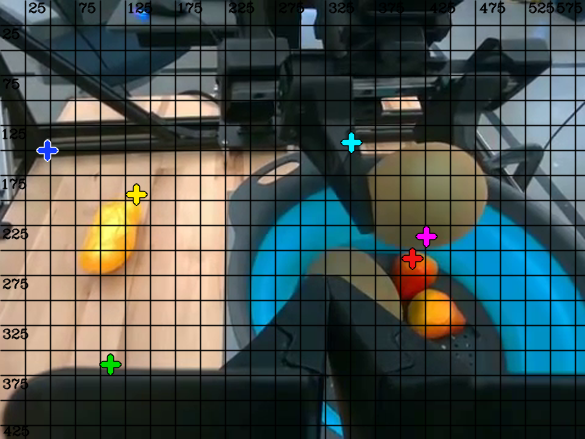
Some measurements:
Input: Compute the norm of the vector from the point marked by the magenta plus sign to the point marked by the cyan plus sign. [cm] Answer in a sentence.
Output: The estimated distance from the point marked by the cyan plus sign to the point marked by the magenta plus sign is 6.0 cm.
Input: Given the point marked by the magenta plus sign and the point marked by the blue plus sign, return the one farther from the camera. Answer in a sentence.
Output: Between the point marked by the blue plus sign and the point marked by the magenta plus sign, the one that lies farther from the camera is the point marked by the blue plus sign.
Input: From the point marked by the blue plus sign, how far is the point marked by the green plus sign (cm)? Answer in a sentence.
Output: The direct distance between the point marked by the blue plus sign and the point marked by the green plus sign works out to 40.2 cm.
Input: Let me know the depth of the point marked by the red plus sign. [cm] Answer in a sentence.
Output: The point marked by the red plus sign appears at a camera distance of 27.9 cm.
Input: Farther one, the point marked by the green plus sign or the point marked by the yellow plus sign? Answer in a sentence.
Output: Depth comparison of the point marked by the green plus sign and the point marked by the yellow plus sign: the farther is the point marked by the yellow plus sign.
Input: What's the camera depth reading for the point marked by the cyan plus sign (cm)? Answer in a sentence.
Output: The camera sees the point marked by the cyan plus sign at a depth of 20.0 cm.
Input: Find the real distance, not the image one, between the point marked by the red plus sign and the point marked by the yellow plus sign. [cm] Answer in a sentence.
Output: The direct distance between the point marked by the red plus sign and the point marked by the yellow plus sign works out to 44.0 cm.
